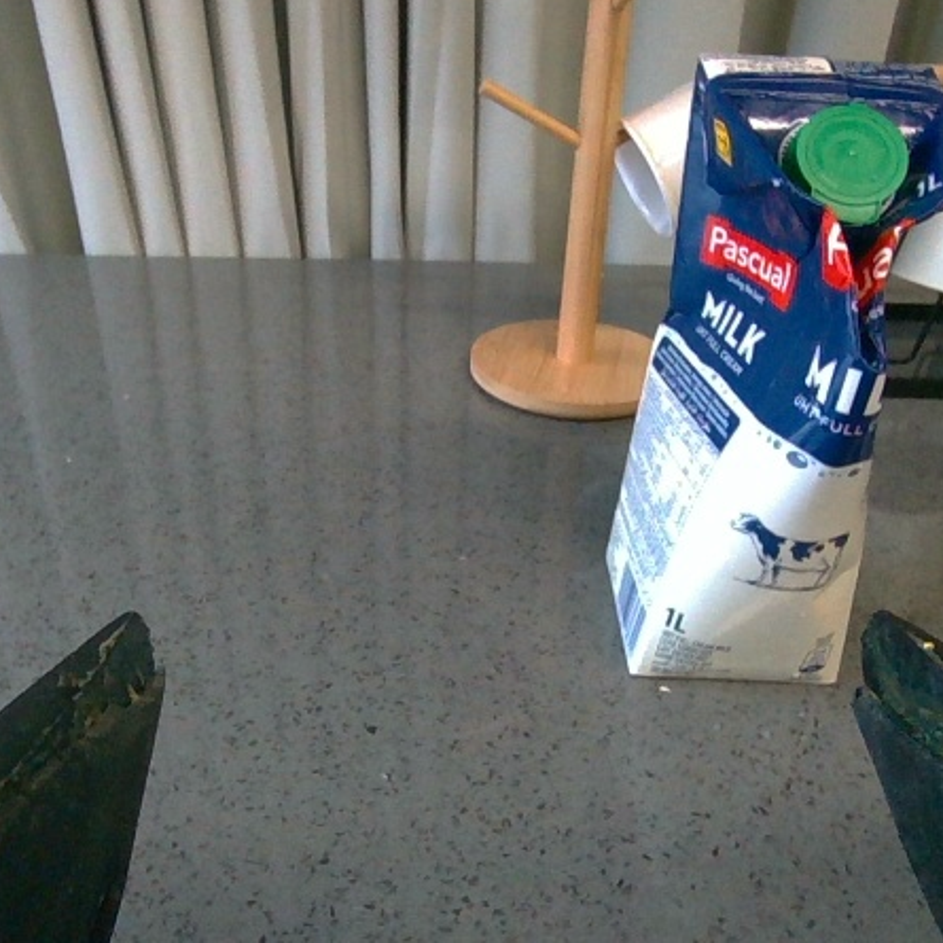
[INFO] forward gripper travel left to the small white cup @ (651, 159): 0.369m
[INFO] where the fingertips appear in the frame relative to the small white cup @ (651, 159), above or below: below
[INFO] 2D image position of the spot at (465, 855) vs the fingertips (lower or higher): lower
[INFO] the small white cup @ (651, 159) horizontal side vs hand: right
